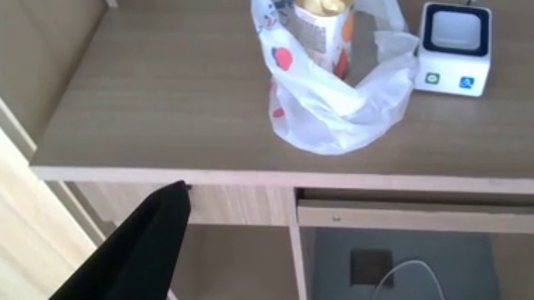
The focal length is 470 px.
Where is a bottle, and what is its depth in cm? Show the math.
Location: (322, 7)
Opposite edges: (296, 14), (353, 14)
Apparent size = 353 - 296 = 57 px
Real size ≈ 6.6 cm
Depth = focal length × real size / apparent size = 470 × 6.6 / 57 = 54.4 cm
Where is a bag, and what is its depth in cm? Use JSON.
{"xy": [332, 118], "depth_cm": 51.5}
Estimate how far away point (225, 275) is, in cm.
113.1
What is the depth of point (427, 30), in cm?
61.5
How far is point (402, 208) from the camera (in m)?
0.64
